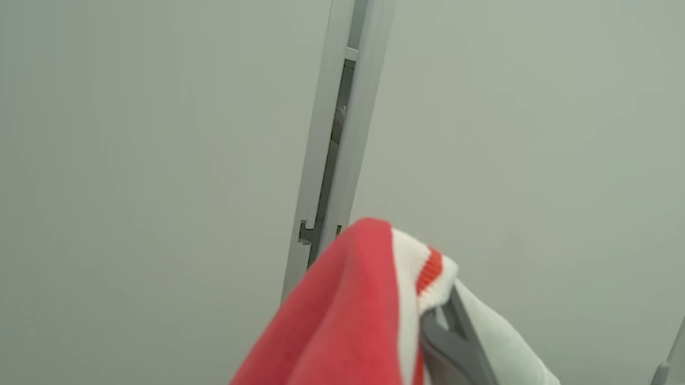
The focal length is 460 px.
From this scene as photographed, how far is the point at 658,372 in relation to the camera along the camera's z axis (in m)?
1.075

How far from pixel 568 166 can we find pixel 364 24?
0.463 metres

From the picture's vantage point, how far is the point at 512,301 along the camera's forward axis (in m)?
0.865

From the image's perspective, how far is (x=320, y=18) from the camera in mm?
651

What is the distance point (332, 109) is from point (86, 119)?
12.13 inches

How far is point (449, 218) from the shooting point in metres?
0.780

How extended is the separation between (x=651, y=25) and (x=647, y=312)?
2.125ft

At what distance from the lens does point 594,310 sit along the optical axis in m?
0.946

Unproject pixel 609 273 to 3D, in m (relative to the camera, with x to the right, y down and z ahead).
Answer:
(0.582, 0.176, 0.936)

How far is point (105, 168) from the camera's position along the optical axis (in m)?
0.611

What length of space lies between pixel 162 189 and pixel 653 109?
899mm

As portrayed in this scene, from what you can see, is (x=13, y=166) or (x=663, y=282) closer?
(x=13, y=166)

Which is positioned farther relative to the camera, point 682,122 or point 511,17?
point 682,122

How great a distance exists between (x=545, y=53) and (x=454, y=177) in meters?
0.259

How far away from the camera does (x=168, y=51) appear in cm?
60.3

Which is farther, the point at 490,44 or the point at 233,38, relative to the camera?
the point at 490,44

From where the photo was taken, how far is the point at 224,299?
696 millimetres

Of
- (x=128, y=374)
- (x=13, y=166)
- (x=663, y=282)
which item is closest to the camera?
(x=13, y=166)

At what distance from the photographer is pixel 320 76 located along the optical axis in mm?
670

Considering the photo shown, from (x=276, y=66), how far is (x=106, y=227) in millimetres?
306

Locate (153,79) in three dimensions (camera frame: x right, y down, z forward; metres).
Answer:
(-0.230, -0.138, 0.605)

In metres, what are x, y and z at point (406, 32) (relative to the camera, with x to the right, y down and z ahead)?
(0.095, -0.233, 0.684)

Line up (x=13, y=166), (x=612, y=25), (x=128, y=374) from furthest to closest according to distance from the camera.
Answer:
(x=612, y=25) → (x=128, y=374) → (x=13, y=166)
